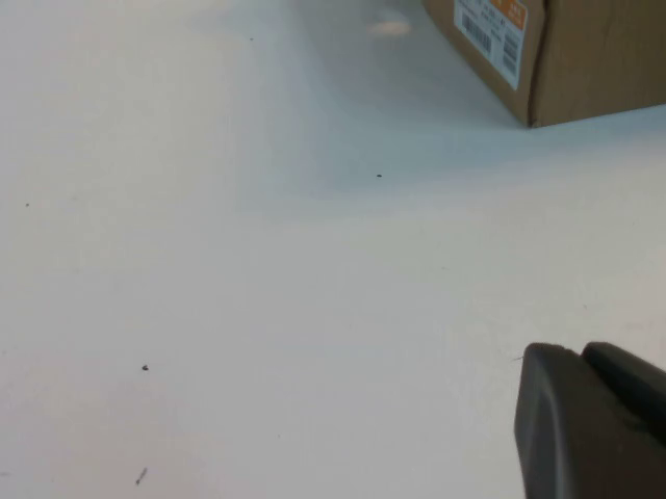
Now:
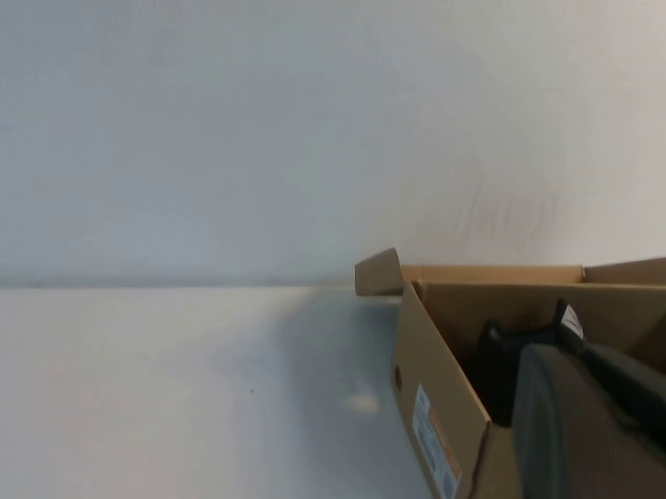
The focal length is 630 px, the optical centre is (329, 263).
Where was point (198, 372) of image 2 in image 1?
[182, 34]
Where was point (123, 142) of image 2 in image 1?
out of view
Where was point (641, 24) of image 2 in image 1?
out of view
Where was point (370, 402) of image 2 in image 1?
[399, 26]
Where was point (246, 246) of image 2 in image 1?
out of view
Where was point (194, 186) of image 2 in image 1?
out of view
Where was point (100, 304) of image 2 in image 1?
out of view
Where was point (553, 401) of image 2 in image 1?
on the gripper
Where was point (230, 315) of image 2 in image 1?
out of view
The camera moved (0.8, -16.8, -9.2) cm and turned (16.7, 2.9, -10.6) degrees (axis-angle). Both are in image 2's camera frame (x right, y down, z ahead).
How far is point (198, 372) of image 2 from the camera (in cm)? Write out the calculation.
Match in image 1: (182, 34)
Lens distortion: small
With the camera's turn undone = (182, 34) rotated by (-16.7, -2.9, 10.6) degrees = (185, 200)
Disparity in y = 200 - 372 = -172 px
Pixels from centre = 200 - 263 = -63 px
Depth = (focal length * move down - pixels from centre * move ahead) / disparity = (630 * (-16.8) - (-63) * (-9.2)) / (-172) = (-10584 - 579.6) / (-172) = -11163.6 / (-172) = 64.9 cm
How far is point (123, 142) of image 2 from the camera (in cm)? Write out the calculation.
Match in image 1: out of view, so can't triangulate
Estimated depth ~ 69.0 cm
